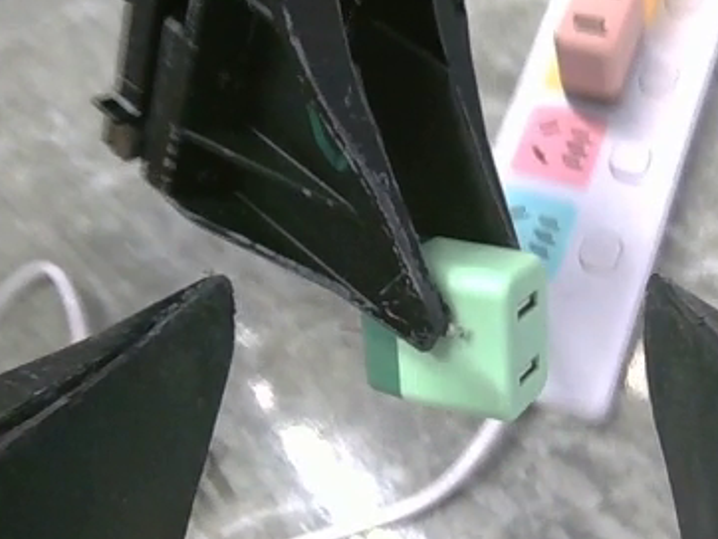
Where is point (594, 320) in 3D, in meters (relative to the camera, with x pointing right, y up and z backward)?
(0.090, -0.020, -0.294)

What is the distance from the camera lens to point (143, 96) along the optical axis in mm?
197

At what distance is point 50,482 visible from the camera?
0.304ft

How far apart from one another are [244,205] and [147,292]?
0.216m

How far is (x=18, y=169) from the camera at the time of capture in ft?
1.542

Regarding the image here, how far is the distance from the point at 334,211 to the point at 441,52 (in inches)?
2.00

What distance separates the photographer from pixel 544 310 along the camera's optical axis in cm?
20.3

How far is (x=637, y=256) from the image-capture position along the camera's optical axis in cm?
29.6

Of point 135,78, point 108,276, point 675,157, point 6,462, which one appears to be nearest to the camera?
point 6,462

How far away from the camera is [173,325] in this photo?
12.5 cm

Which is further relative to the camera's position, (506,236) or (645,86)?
(645,86)

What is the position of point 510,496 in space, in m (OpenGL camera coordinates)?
(0.061, -0.090, -0.314)

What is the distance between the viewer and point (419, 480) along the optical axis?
0.330 m

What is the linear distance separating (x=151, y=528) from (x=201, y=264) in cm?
29.1

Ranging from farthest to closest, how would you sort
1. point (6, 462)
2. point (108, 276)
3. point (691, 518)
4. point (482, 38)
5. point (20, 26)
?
1. point (20, 26)
2. point (108, 276)
3. point (482, 38)
4. point (691, 518)
5. point (6, 462)

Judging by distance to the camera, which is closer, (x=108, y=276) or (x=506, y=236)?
(x=506, y=236)

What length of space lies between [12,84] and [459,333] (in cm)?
40.6

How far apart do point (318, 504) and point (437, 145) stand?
0.623ft

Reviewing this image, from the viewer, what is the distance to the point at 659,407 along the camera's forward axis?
13.0 centimetres

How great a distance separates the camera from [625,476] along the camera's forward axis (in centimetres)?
30.1

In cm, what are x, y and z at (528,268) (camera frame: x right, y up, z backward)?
(4.2, 0.0, -19.2)

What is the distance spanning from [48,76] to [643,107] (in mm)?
356

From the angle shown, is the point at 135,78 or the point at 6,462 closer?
the point at 6,462
